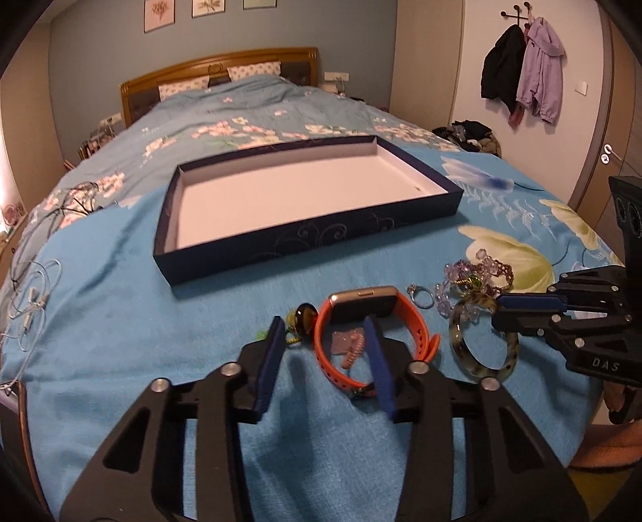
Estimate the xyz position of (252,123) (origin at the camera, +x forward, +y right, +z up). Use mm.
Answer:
(774, -256, 488)

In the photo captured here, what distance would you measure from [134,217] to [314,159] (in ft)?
0.825

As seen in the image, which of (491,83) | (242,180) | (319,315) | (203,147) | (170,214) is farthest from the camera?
(491,83)

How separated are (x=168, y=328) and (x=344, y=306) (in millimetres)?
119

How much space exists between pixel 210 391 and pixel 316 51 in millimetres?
2488

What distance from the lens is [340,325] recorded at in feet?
0.491

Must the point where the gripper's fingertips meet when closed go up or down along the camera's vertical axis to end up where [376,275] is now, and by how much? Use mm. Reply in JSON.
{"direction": "up", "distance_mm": 23}

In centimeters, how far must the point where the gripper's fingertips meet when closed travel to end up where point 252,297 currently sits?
6.0

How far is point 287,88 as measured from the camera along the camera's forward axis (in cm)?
148.2

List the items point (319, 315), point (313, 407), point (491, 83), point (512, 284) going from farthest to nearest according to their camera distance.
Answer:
point (491, 83) > point (512, 284) > point (319, 315) > point (313, 407)

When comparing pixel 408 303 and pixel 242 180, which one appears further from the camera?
pixel 242 180

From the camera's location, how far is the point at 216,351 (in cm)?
13.2

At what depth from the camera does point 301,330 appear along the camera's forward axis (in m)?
0.137

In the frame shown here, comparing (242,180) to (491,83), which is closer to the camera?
(242,180)

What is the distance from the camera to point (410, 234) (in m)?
0.220

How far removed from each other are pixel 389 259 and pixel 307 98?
1.524 metres

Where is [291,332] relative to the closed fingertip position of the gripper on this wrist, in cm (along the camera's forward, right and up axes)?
(1.1, -1.9, -0.9)

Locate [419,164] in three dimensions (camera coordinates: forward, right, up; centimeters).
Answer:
(28.6, 12.3, 12.1)

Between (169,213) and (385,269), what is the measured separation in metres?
0.202

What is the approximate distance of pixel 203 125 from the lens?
685 mm

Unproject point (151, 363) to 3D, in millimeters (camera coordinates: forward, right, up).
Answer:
(119, -110, -67)

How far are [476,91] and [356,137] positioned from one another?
5.860ft

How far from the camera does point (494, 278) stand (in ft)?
0.596

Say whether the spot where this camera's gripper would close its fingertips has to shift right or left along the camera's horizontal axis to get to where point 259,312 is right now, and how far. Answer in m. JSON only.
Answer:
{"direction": "left", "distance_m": 0.041}

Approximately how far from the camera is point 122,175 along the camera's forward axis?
587 mm

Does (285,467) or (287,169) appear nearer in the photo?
(285,467)

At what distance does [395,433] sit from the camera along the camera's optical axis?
3.98 inches
